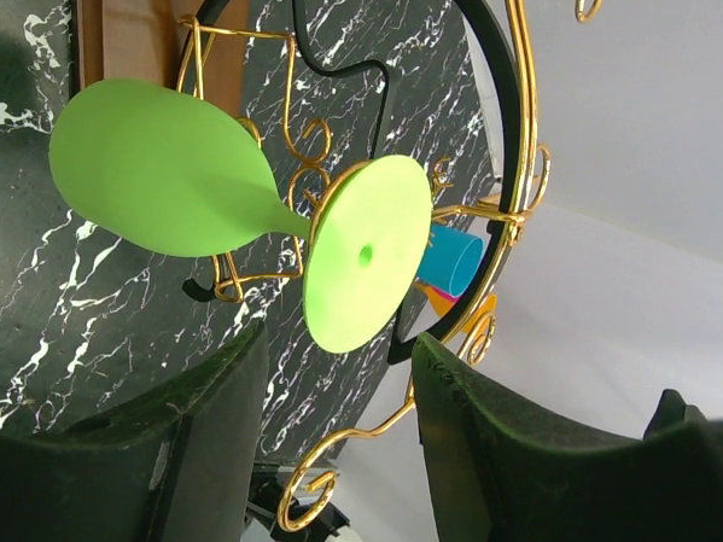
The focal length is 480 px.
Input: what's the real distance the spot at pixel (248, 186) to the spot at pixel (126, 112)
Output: 6.7 cm
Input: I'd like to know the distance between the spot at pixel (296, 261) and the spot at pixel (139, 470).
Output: 54.0 cm
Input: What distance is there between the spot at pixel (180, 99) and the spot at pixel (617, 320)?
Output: 94.7 cm
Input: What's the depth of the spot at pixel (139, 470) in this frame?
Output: 5.7 cm
